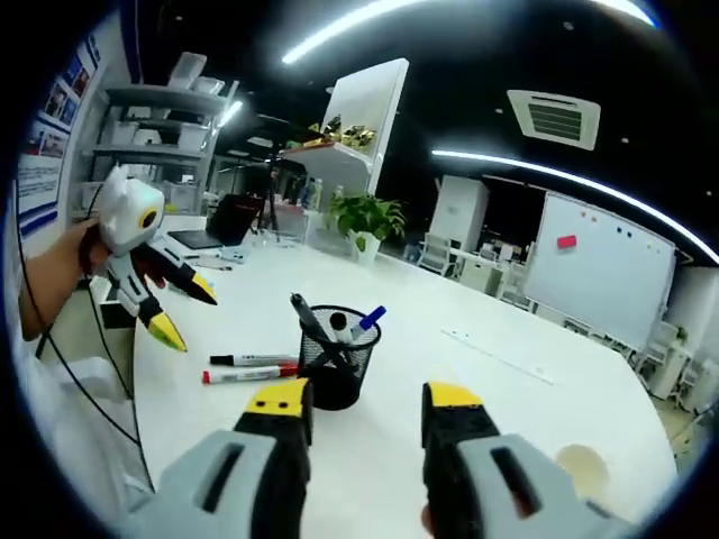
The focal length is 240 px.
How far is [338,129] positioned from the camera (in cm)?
109.5

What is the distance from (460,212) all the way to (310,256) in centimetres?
504.6

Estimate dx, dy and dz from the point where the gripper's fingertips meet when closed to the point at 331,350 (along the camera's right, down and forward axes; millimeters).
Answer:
(-47, 21, 85)

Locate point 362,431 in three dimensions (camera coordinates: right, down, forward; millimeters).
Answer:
(-8, 175, 212)

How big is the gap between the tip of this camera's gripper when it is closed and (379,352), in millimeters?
273

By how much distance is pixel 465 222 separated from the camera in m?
5.149

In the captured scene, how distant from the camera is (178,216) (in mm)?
1169

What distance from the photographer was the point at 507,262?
4.553 meters

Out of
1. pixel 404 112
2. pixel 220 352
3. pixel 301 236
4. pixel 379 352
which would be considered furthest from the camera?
pixel 404 112

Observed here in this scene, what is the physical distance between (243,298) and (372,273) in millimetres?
561

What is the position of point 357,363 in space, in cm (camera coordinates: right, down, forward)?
(-1.2, 9.5, 22.8)

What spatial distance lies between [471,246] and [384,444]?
19.166ft

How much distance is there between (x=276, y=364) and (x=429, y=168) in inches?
228.45

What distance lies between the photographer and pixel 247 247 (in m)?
0.830

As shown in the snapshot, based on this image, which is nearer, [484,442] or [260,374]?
[484,442]

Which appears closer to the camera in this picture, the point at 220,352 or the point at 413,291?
the point at 220,352

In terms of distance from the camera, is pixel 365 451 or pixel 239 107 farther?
pixel 239 107

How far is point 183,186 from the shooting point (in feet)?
5.435

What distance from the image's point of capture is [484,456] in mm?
42

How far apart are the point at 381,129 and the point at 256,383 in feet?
4.591

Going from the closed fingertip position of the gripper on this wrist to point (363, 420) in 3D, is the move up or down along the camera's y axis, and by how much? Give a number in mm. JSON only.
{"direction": "down", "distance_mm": 116}

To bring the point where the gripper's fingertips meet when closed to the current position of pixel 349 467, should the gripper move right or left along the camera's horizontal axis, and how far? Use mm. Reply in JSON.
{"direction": "left", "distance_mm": 30}

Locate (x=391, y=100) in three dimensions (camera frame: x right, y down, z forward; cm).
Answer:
(13.3, -104.0, 118.1)

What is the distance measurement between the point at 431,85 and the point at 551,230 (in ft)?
7.802

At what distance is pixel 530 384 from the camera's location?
34.0 cm

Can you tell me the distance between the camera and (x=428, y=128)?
3391mm

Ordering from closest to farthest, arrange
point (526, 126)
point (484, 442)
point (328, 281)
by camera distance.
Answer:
1. point (484, 442)
2. point (328, 281)
3. point (526, 126)
